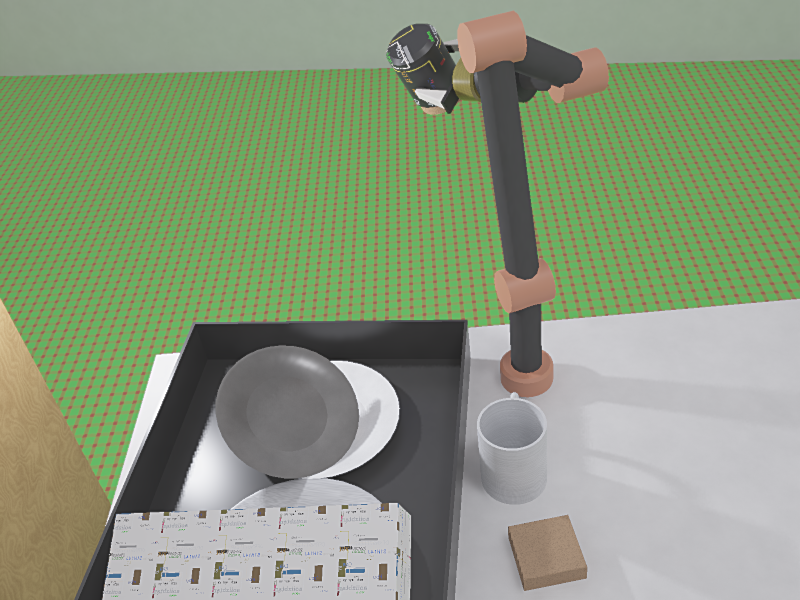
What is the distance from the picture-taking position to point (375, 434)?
113.4 cm

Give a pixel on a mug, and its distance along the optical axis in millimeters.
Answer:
(518, 465), 997 millimeters

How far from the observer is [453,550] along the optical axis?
951mm

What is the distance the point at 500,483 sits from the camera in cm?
102.6

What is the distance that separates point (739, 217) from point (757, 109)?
26.55 inches

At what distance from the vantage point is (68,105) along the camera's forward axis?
3.716 meters

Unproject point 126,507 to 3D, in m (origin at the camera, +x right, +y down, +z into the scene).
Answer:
(-0.329, 0.249, 1.037)

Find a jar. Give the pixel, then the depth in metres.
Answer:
(421, 62), 1.159 metres

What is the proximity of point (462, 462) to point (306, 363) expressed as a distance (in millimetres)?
252

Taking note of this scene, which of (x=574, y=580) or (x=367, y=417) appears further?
(x=367, y=417)

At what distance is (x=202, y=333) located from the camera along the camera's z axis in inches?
49.81

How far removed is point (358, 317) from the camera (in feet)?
8.024

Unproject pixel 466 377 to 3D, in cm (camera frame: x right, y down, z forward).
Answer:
(9.0, 10.4, 116.3)

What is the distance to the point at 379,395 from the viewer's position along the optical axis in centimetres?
118.4

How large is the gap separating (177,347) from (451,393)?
1425mm

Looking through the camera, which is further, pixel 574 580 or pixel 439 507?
pixel 439 507

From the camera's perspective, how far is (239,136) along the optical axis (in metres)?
3.335

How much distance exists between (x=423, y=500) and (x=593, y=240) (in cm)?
168.4

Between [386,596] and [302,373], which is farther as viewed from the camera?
[302,373]
